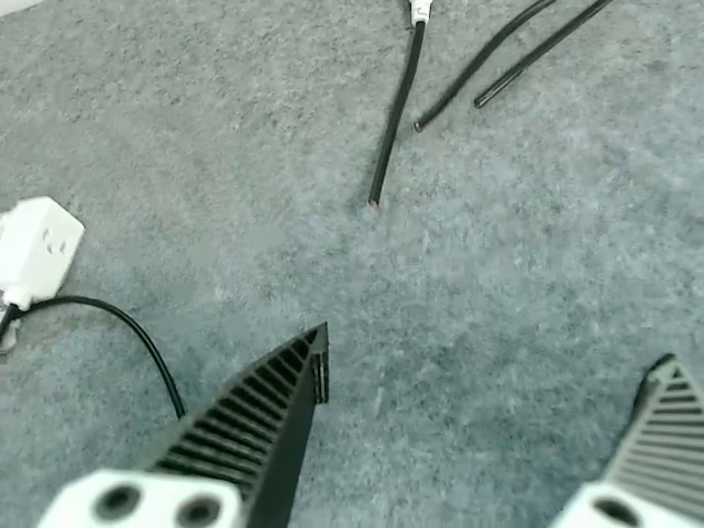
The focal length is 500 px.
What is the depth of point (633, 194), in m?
0.20
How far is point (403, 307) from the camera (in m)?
0.21
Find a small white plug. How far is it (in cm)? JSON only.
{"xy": [40, 233], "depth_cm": 24.5}
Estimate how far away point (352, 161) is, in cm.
24.9
